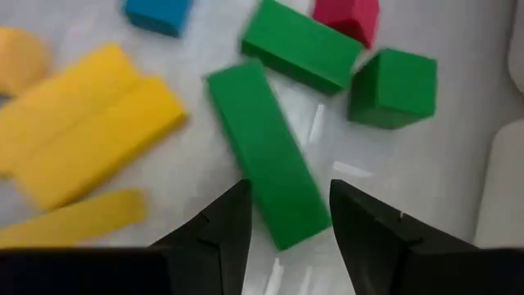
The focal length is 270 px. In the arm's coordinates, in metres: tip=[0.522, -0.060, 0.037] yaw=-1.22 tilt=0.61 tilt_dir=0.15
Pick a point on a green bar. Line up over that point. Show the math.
Green bar: at (286, 195)
Spot straight below the gripper: (279, 194)
Error right in the picture ≈ 0.003 m
Error up in the picture ≈ 0.000 m
Picture right, in the arm's axes = (cos(yaw), sin(yaw)) = (cos(-1.22), sin(-1.22)) = (0.344, -0.939)
Picture up, in the arm's axes = (-sin(yaw), cos(yaw)) = (0.939, 0.344)
Move = error right × picture right + error up × picture up = 0.003 × (0.344, -0.939) + 0.000 × (0.939, 0.344) = (0.001, -0.003) m
Target = tip + move = (0.522, -0.060) + (0.001, -0.003) = (0.523, -0.063) m
Length of the move = √(0.001² + (-0.003)²) = 0.003 m
Lined up before the move (within 0.02 m)? 0.003 < 0.02, so yes
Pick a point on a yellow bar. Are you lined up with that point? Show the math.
Yellow bar: at (86, 155)
Spot straight below the gripper: (279, 194)
Error right in the picture ≈ -0.087 m
Error up in the picture ≈ 0.016 m
Picture right, in the arm's axes = (cos(yaw), sin(yaw)) = (cos(-1.22), sin(-1.22)) = (0.344, -0.939)
Picture up, in the arm's axes = (-sin(yaw), cos(yaw)) = (0.939, 0.344)
Move = error right × picture right + error up × picture up = -0.087 × (0.344, -0.939) + 0.016 × (0.939, 0.344) = (-0.015, 0.087) m
Target = tip + move = (0.522, -0.060) + (-0.015, 0.087) = (0.507, 0.027) m
Length of the move = √((-0.015)² + 0.087²) = 0.088 m
Lined up (within 0.02 m)? 0.088 ≥ 0.02, so no
